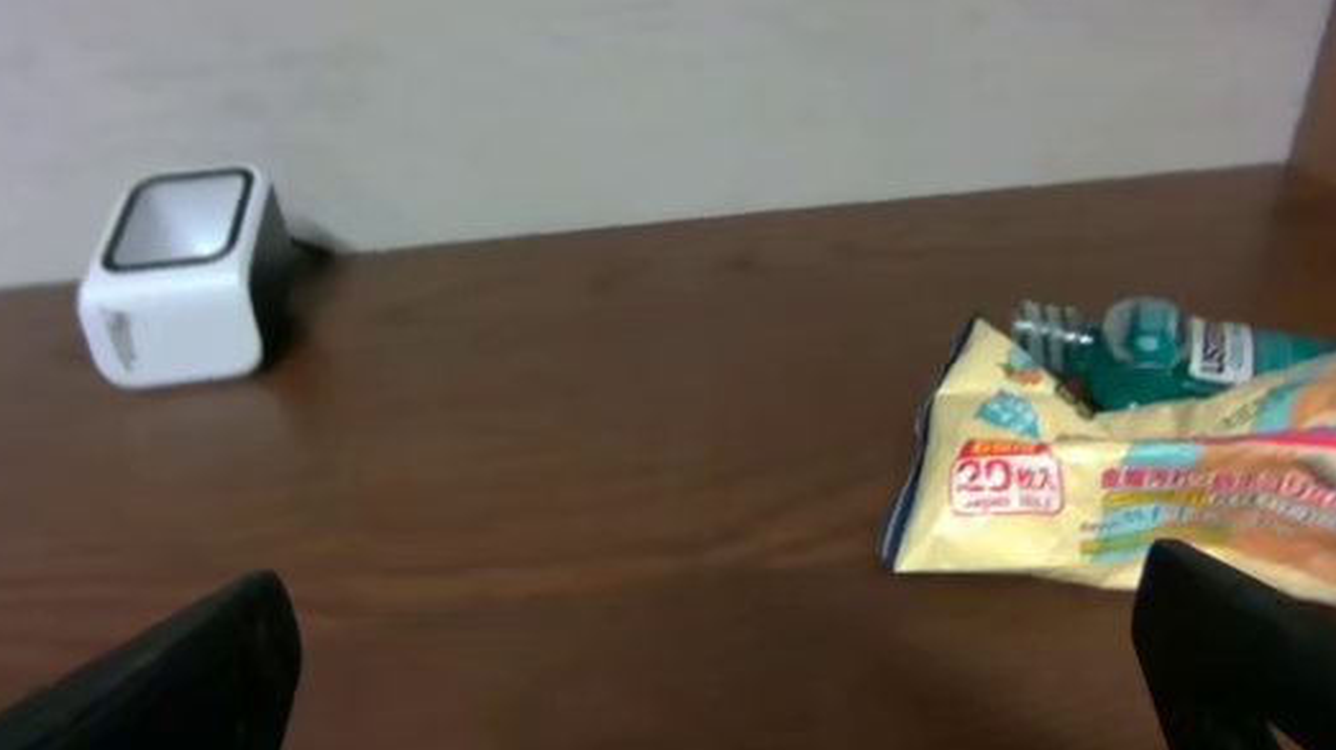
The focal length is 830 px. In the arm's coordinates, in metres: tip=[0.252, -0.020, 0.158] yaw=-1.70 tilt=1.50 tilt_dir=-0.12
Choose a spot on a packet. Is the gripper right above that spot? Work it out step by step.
Packet: pixel (1314, 472)
Spot straight below the gripper: below the image
Offset right in the image ≈ 0.194 m
Offset up in the image ≈ 0.148 m
Image right, in the arm's axes = (cos(yaw), sin(yaw)) = (cos(-1.70), sin(-1.70)) = (-0.129, -0.992)
Image up, in the arm's axes = (-sin(yaw), cos(yaw)) = (0.992, -0.129)
Move = offset right × image right + offset up × image up = 0.194 × (-0.129, -0.992) + 0.148 × (0.992, -0.129) = (0.122, -0.212) m
Goal = tip + move = (0.252, -0.020) + (0.122, -0.212) = (0.374, -0.232) m
Length of the move = √(0.122² + (-0.212)²) = 0.245 m
Lined up (within 0.02 m)? 0.245 ≥ 0.02, so no
